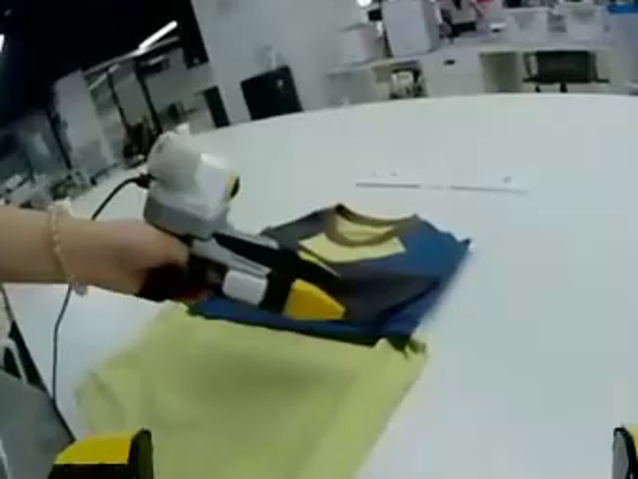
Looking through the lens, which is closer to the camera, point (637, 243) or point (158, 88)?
point (637, 243)

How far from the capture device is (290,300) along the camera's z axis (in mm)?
309

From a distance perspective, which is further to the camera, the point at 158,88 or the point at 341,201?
the point at 158,88

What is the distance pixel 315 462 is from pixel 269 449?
0.042m

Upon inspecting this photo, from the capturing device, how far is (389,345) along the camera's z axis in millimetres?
336

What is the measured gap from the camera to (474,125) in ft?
2.623

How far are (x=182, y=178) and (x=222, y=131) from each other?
1485mm

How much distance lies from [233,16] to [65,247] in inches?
133.01

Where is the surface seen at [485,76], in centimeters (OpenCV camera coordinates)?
(99.1, -102.5, 217.9)

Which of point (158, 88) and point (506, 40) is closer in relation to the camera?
point (506, 40)

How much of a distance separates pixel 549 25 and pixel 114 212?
235.9cm

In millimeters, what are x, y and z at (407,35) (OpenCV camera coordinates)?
(537, -1352, 2348)

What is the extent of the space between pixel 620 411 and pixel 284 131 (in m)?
1.200

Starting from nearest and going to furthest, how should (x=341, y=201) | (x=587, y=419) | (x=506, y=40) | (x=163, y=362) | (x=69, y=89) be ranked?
(x=587, y=419), (x=163, y=362), (x=341, y=201), (x=506, y=40), (x=69, y=89)

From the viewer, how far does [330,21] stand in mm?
3131

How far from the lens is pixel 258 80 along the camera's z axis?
9.492ft

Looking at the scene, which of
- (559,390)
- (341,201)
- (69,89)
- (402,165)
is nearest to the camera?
(559,390)

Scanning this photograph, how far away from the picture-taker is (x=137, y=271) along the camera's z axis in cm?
30.3

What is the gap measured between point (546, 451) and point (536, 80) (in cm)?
323.8

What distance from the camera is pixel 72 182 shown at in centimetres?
498.4

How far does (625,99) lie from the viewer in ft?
2.409

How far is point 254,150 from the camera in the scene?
1.162 m

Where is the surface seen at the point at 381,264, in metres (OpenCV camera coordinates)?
(0.070, 0.028, 0.446)
